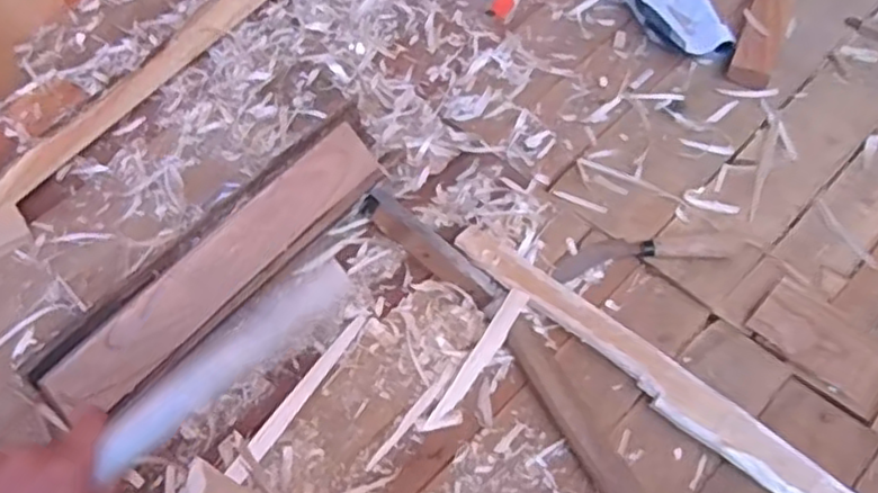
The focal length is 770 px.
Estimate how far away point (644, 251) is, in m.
0.780
